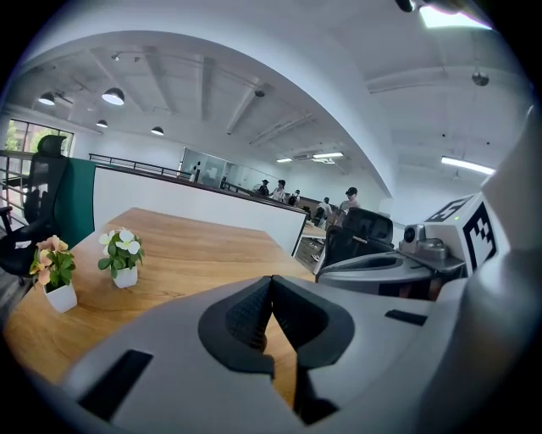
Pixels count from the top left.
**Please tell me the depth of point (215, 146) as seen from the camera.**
roughly 4.89 m

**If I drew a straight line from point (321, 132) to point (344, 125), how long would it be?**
roughly 2.75 m

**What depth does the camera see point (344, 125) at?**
roughly 1.29 m

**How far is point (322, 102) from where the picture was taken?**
roughly 1.06 m

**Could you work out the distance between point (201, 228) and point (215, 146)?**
roughly 5.47 m

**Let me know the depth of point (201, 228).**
roughly 0.71 m

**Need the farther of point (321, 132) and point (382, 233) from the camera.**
point (321, 132)

